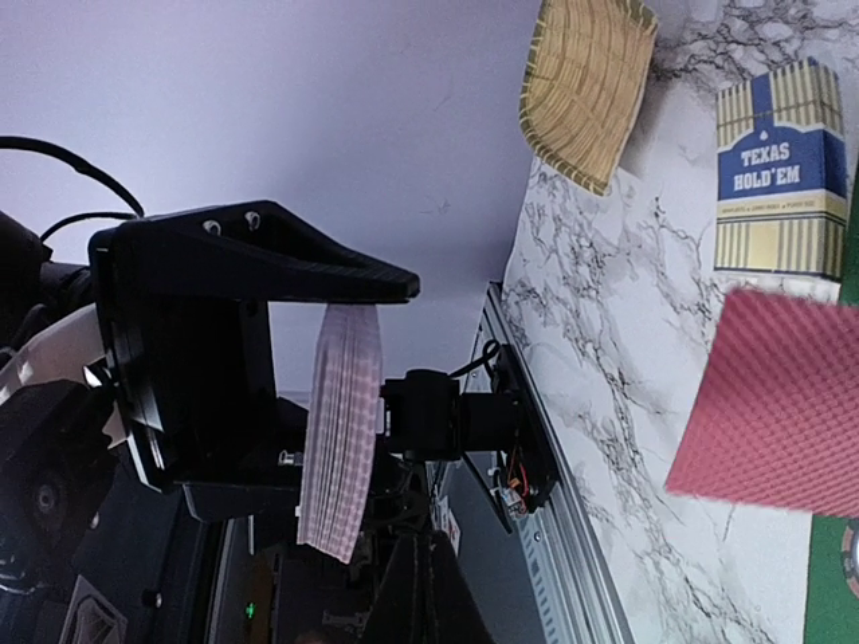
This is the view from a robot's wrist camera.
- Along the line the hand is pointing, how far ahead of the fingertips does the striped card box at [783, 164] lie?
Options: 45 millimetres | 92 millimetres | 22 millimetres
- 92 millimetres
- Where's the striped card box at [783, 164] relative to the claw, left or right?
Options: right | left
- right
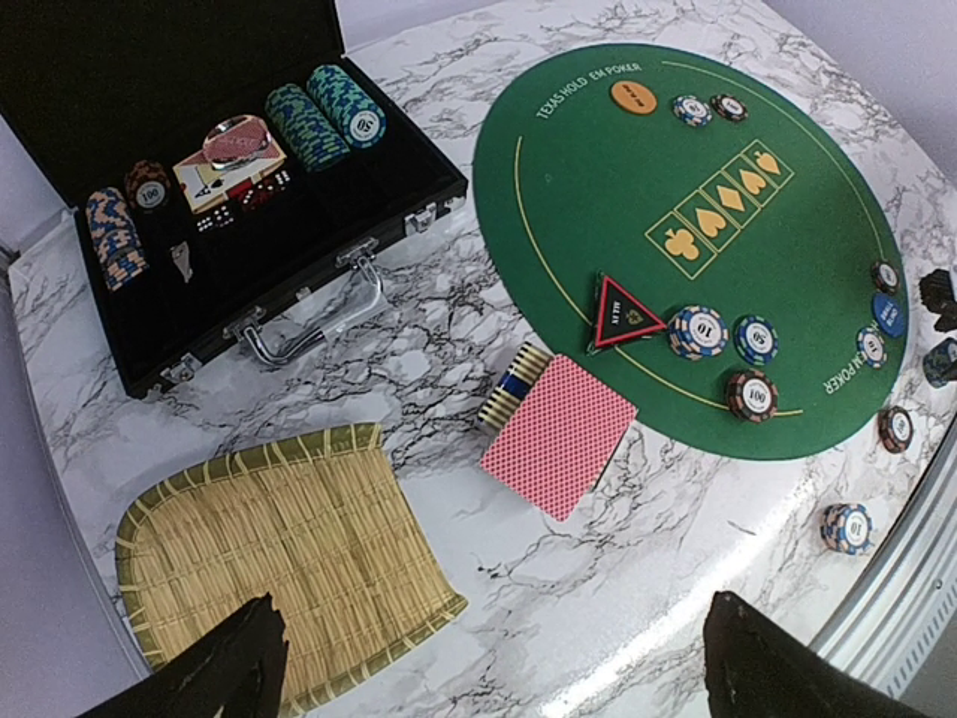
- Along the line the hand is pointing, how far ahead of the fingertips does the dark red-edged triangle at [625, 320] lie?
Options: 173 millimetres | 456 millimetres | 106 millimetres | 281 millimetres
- 281 millimetres
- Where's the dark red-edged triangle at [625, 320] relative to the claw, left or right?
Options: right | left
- right
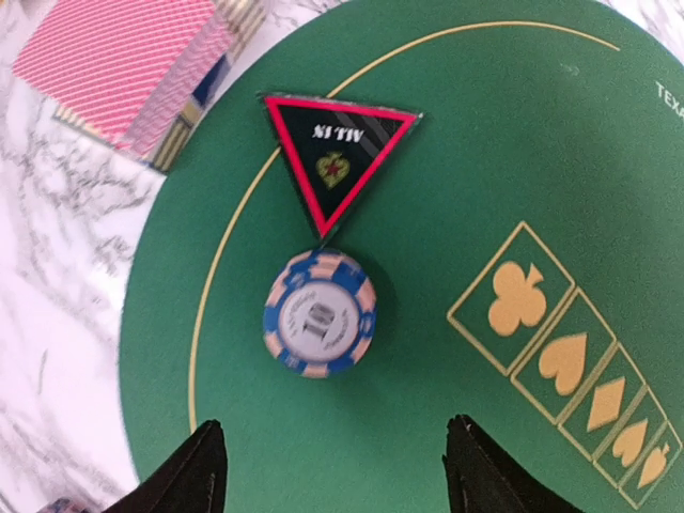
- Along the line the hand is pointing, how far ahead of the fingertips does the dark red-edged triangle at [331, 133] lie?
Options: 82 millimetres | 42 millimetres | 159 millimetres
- 82 millimetres
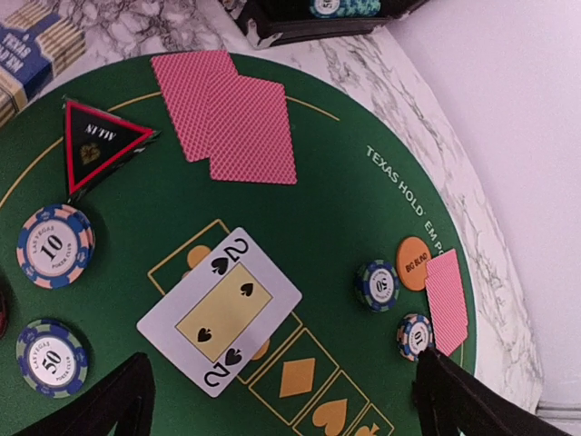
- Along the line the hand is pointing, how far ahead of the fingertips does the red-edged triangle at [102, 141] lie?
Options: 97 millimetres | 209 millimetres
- 97 millimetres
